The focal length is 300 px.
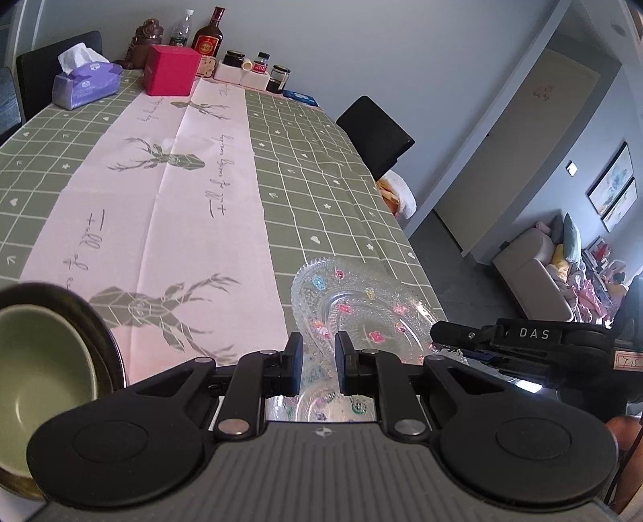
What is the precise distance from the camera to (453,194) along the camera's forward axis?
107.76 inches

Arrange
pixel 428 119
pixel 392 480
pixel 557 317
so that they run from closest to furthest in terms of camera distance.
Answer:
1. pixel 392 480
2. pixel 428 119
3. pixel 557 317

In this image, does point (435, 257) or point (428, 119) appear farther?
point (435, 257)

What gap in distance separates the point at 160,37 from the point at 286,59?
47.5 centimetres

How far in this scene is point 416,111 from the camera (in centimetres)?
120.5

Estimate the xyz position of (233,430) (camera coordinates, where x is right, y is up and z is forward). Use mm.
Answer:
(-20, -36, 58)

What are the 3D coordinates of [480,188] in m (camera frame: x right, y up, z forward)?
(1.458, 0.734, 2.421)

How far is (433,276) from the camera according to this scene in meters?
2.065

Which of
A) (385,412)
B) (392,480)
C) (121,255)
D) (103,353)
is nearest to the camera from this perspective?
(392,480)

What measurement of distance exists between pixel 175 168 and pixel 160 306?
260 mm

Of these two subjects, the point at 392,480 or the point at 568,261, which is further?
the point at 568,261

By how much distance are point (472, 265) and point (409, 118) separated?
171.1cm

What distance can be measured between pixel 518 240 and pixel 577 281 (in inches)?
43.75

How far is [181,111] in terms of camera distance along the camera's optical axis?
0.563 meters

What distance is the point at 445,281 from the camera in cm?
210.2

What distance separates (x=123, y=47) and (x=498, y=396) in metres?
1.223

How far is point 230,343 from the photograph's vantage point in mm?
273

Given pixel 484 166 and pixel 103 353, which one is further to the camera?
pixel 484 166

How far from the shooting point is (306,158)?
2.089ft

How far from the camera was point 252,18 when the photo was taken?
0.757 meters

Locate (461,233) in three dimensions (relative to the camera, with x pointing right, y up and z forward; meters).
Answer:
(1.314, 0.333, 2.621)

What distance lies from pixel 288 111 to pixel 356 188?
41.9 cm

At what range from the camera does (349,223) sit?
20.31 inches
